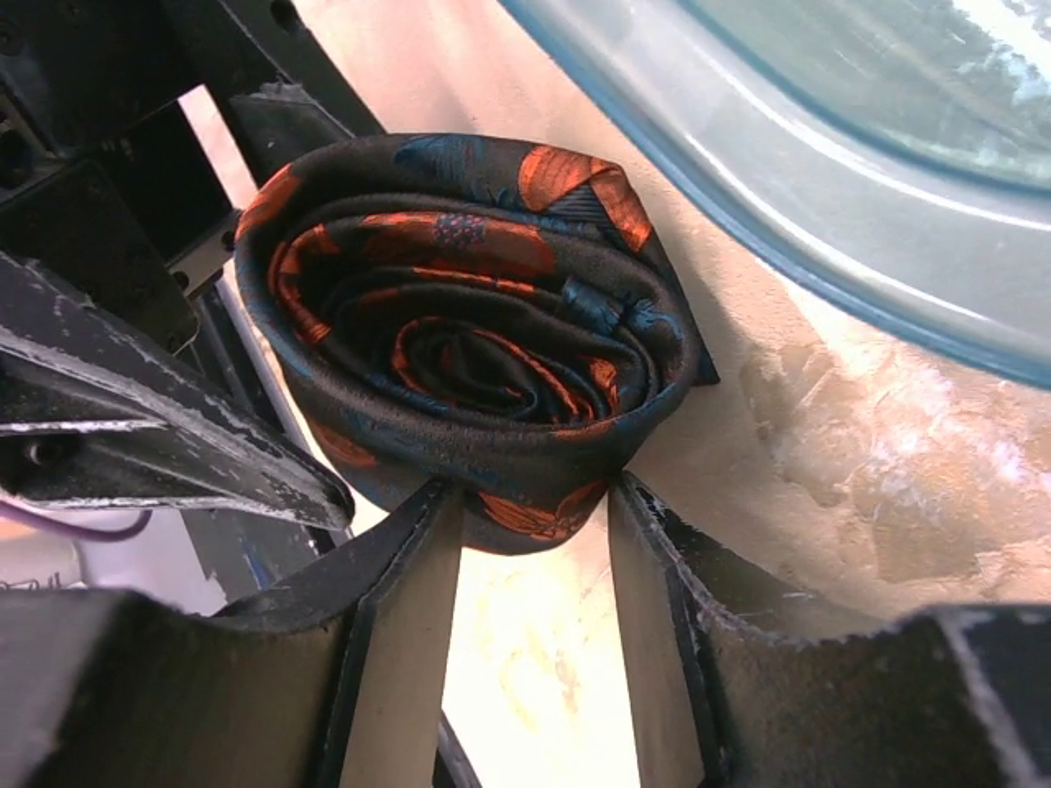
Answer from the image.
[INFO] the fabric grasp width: 8 centimeters
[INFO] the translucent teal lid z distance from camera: 13 centimeters
